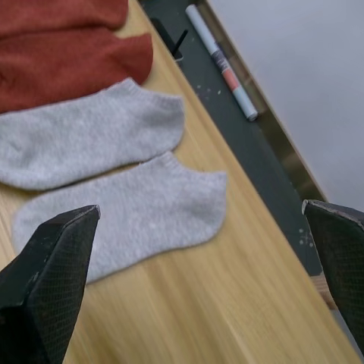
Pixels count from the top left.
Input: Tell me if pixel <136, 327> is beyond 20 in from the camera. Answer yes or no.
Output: no
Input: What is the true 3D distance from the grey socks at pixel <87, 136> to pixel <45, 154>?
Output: 1.4 in
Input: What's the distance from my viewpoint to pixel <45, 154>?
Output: 9.1 in
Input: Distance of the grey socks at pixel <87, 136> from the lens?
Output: 9.7 in
